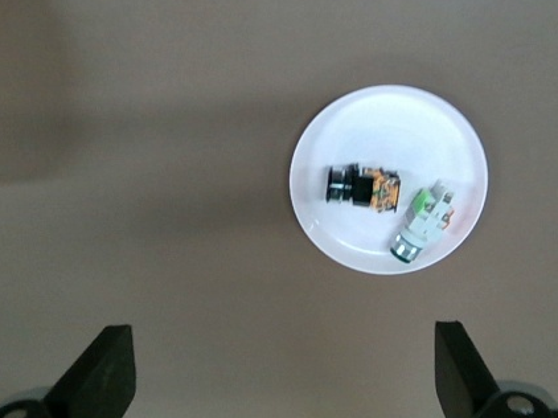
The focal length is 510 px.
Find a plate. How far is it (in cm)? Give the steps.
Location: (396, 127)
Edge pixels: (290, 179), (487, 179)
Apparent size = 487 - 290 = 197 px
Physical size ~ 18.5 cm
Depth = focal length * physical size / apparent size = 510 * 18.5 / 197 = 47.9 cm
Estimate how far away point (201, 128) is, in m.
0.495
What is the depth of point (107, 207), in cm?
52.0
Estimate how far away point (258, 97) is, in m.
0.485
